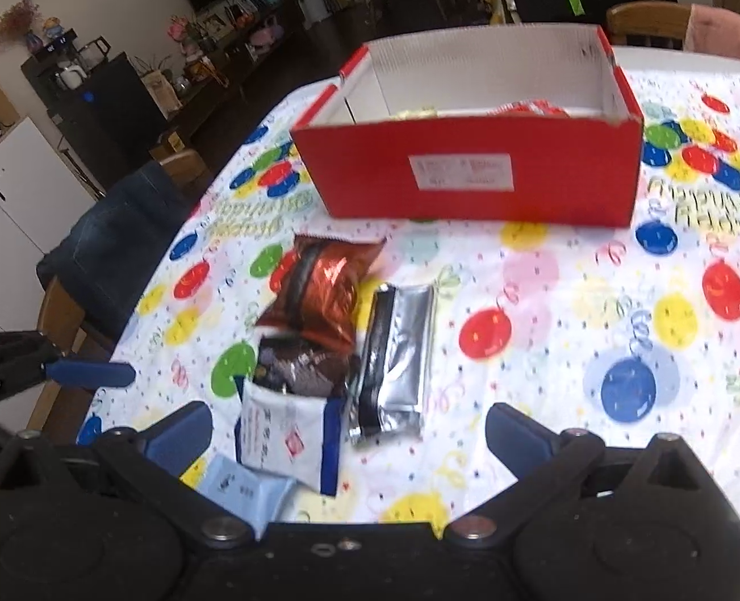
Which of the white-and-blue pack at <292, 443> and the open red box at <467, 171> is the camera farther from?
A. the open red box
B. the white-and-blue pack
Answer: A.
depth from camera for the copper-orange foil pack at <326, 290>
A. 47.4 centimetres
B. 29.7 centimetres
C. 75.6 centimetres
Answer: B.
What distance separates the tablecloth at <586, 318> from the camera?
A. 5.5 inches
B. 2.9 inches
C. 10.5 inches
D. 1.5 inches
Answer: C.
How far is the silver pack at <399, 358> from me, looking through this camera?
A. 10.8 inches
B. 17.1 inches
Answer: A.
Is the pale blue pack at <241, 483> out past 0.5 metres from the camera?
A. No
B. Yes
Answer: A.
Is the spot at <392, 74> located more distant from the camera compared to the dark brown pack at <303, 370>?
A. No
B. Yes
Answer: B.
